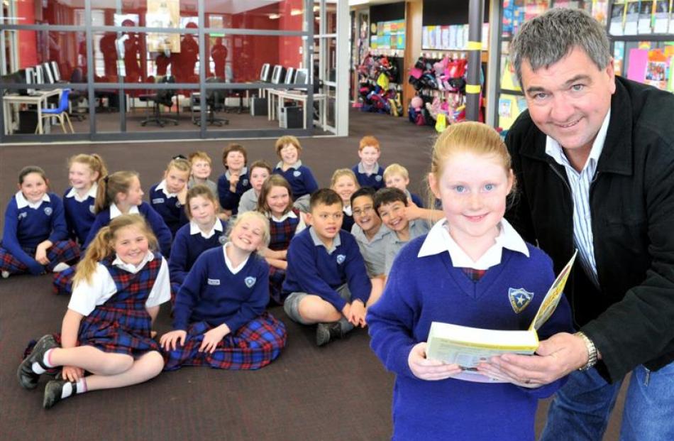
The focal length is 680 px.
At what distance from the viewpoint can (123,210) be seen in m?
4.44

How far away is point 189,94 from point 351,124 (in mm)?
3582

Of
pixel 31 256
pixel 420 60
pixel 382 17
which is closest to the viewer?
pixel 31 256

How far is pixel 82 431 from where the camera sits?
2.67 metres

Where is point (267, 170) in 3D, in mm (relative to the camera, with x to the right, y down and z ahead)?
(-543, -390, 5324)

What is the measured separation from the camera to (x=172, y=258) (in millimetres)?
4152

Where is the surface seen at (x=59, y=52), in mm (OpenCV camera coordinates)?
(-4397, -2657, 10766)

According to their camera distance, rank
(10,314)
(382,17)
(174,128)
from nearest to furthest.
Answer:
(10,314) < (174,128) < (382,17)

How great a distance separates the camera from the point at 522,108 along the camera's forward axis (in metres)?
9.62

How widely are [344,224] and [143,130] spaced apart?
771cm

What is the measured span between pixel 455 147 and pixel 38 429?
210 centimetres

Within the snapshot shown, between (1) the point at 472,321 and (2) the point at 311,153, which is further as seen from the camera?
(2) the point at 311,153

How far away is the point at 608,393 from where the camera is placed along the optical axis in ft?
6.07

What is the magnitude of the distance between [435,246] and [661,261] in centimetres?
47

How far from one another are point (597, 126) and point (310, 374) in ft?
6.83

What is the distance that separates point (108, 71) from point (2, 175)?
11.5ft

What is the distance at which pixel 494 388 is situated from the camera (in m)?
1.53

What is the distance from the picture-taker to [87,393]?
9.80 ft

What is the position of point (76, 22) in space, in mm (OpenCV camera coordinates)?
(-4094, -3116, 10680)

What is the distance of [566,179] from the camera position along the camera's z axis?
1.62 meters

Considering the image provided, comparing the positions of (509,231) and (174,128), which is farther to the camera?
(174,128)

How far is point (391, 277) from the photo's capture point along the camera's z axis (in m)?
1.57

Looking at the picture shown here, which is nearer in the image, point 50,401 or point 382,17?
point 50,401
